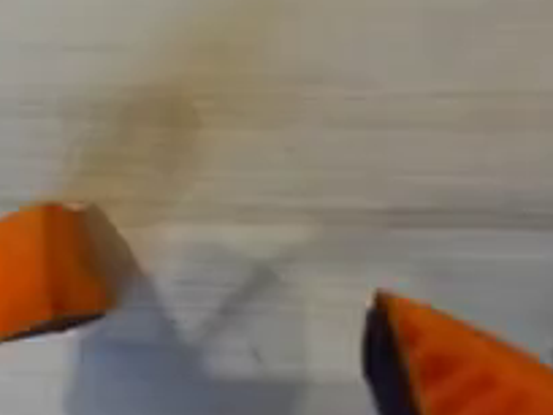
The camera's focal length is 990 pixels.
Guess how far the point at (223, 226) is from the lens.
34.5 cm

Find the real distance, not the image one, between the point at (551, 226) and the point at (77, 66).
16.9 cm

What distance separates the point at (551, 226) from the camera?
34.2 cm

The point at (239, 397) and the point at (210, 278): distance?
4.2 cm

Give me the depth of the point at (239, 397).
34.0 cm

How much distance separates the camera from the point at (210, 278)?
34.4 cm

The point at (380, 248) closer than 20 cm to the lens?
no

